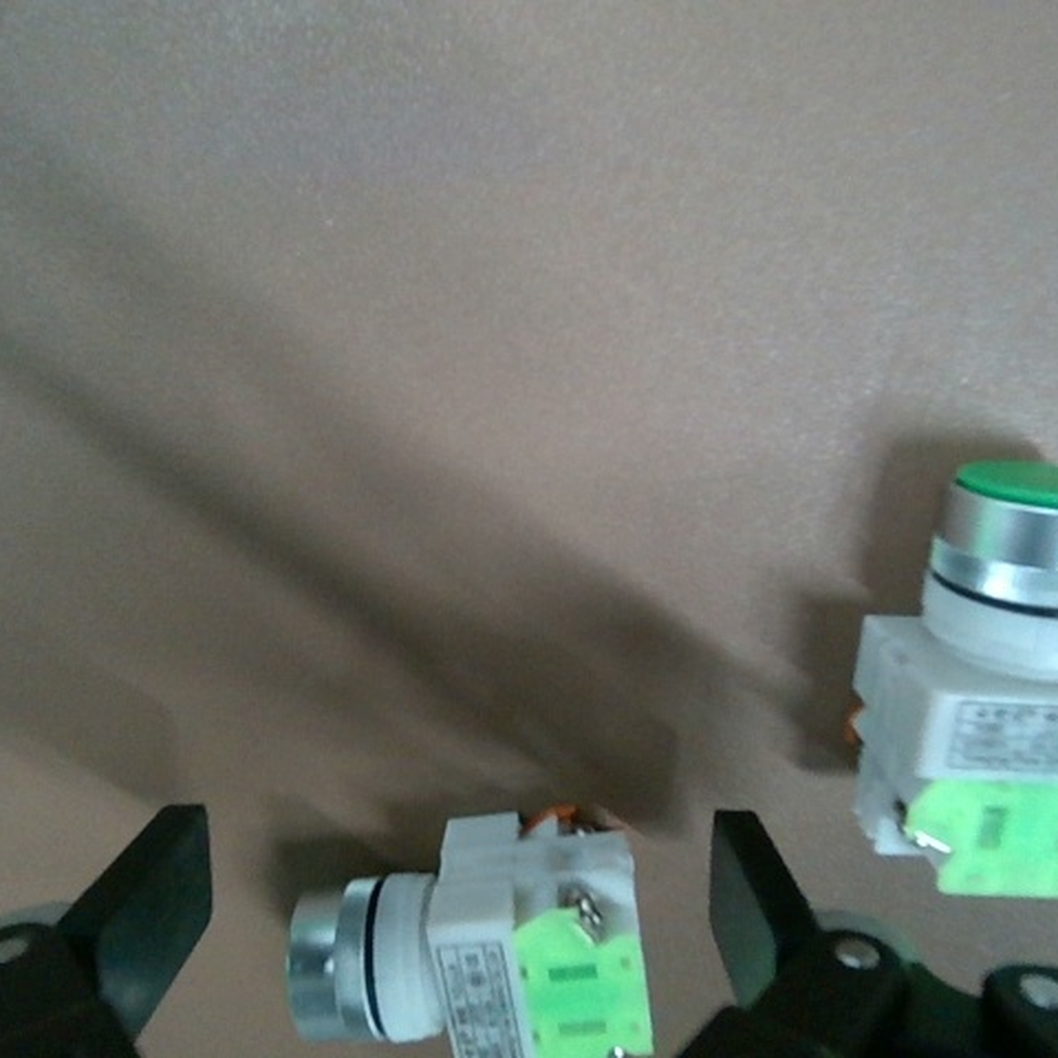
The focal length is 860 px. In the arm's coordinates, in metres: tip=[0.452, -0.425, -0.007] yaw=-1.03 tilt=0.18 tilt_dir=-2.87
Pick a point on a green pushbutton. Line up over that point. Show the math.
Green pushbutton: at (474, 959)
Where the gripper would land: (462, 861)
Error right in the picture ≈ 0.005 m
Error up in the picture ≈ -0.002 m
Picture right, in the arm's axes = (cos(yaw), sin(yaw)) = (cos(-1.03), sin(-1.03)) = (0.515, -0.857)
Picture up, in the arm's axes = (-sin(yaw), cos(yaw)) = (0.857, 0.515)
Move = error right × picture right + error up × picture up = 0.005 × (0.515, -0.857) + (-0.002) × (0.857, 0.515) = (0.001, -0.005) m
New position = tip + move = (0.452, -0.425) + (0.001, -0.005) = (0.453, -0.430) m
Distance to move = √(0.001² + (-0.005)²) = 0.005 m
Already lined up (within 0.02 m)? 0.005 < 0.02, so yes
